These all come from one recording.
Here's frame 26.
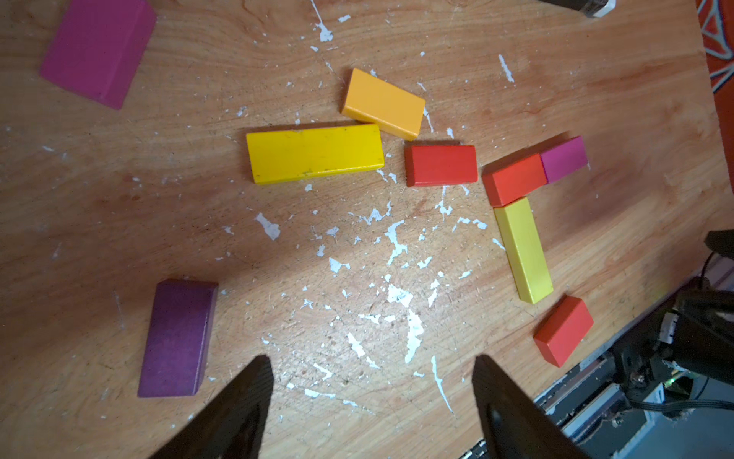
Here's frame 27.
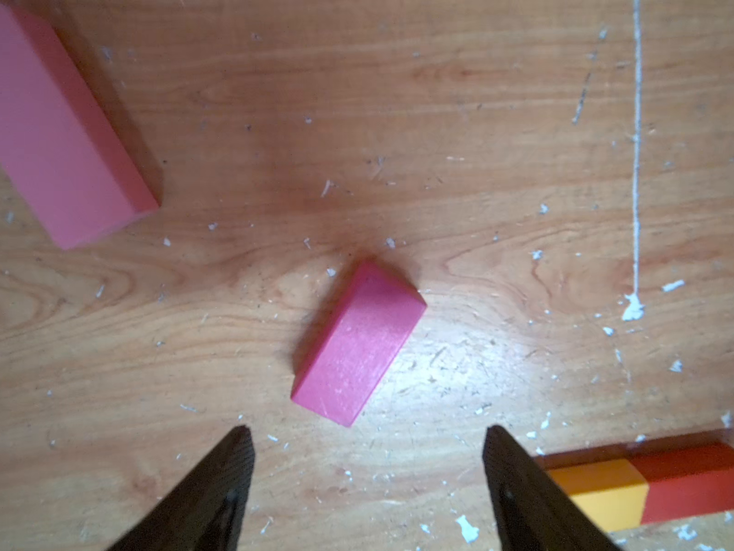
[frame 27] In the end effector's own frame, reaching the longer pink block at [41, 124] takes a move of 9.9 cm left, 8.2 cm up and 4.0 cm forward.
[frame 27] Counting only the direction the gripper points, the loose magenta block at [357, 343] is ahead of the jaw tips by 3.2 cm.
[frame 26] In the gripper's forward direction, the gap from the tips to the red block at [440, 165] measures 13.9 cm.
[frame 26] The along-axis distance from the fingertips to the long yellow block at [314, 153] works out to 11.2 cm.
